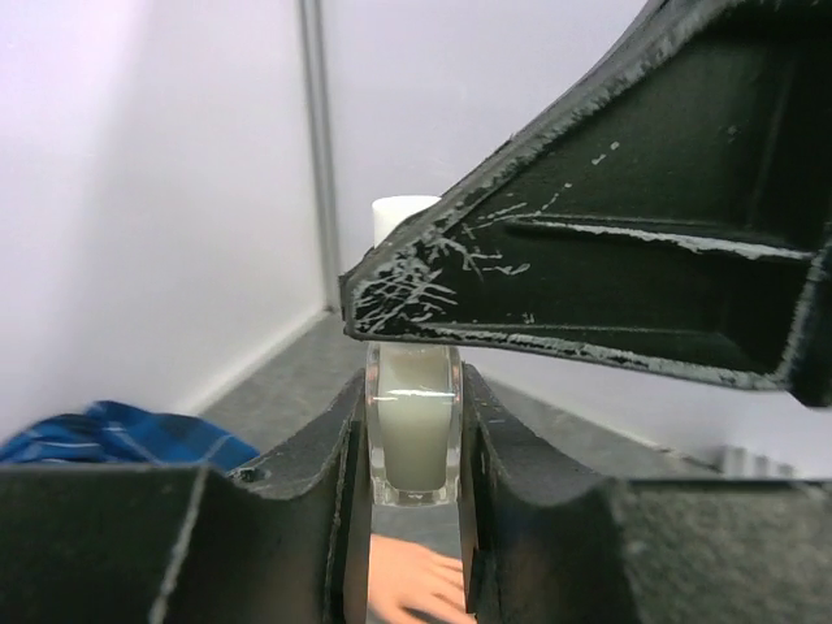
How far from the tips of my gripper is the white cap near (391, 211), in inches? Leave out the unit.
2.5
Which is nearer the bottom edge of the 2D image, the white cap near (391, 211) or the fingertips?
the fingertips
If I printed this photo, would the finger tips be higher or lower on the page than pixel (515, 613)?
higher
